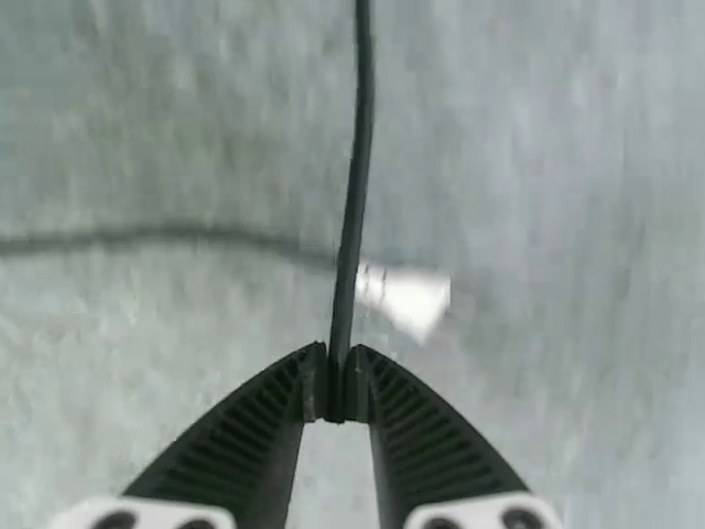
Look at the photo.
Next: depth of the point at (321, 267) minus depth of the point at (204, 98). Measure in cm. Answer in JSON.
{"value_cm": 3.3}
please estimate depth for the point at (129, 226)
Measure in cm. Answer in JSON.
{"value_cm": 18.9}
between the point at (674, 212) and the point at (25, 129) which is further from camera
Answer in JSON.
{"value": "point at (674, 212)"}
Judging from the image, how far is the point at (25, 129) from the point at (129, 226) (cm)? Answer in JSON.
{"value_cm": 4.6}
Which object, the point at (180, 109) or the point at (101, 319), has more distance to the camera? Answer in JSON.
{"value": "point at (101, 319)"}
